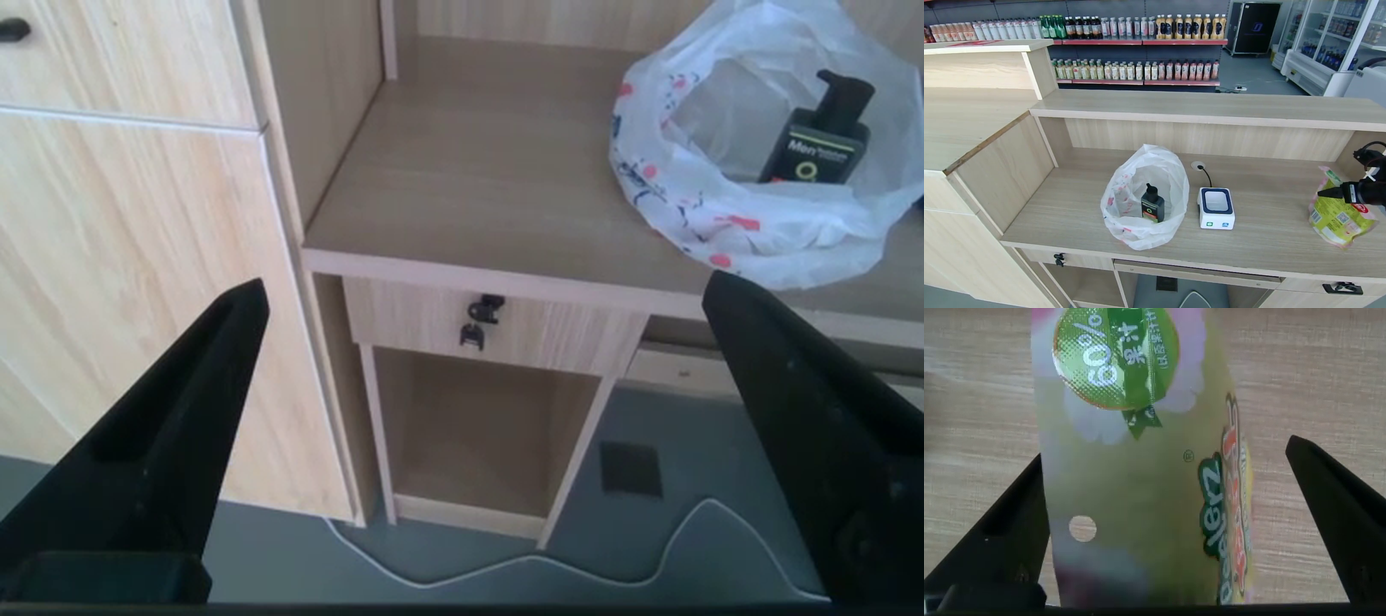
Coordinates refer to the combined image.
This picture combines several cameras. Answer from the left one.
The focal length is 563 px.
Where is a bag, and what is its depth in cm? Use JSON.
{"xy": [741, 206], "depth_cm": 44.7}
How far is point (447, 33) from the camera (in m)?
0.729
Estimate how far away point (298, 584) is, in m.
0.938
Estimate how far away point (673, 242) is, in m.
0.480
